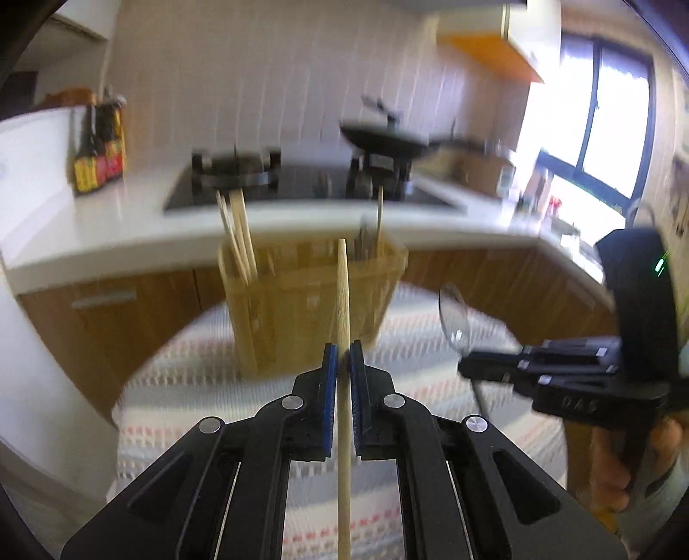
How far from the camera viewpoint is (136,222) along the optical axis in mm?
305

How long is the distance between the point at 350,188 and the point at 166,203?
40.5 cm

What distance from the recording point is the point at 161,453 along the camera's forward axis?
0.588 feet

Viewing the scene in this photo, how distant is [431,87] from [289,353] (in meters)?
1.19

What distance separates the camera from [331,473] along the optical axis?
21.0 centimetres

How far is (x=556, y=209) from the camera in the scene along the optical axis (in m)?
1.06

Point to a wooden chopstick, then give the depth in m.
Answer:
(342, 284), 0.149 m

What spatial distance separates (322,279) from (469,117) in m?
1.33

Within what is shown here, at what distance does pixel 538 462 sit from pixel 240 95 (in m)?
1.11

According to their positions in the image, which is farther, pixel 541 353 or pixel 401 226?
pixel 401 226

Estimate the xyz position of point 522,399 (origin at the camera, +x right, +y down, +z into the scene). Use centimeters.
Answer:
(26.3, 16.7, 30.2)

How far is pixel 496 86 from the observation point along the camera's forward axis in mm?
951

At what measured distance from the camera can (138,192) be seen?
42.0cm

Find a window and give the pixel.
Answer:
(603, 141)

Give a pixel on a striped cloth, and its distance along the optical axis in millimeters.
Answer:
[193,379], 260 millimeters

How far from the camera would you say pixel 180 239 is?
303 millimetres

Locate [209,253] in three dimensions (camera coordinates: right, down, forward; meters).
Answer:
(-0.189, -0.046, 0.335)

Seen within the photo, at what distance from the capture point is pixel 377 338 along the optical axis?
365 mm

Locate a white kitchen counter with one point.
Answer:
(107, 223)

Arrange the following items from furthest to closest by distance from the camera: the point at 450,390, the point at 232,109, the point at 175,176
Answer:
the point at 232,109 > the point at 175,176 > the point at 450,390

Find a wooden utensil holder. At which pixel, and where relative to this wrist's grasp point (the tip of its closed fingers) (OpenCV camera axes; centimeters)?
(302,309), offset (-3.8, -1.3, 10.8)

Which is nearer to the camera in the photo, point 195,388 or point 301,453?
point 301,453
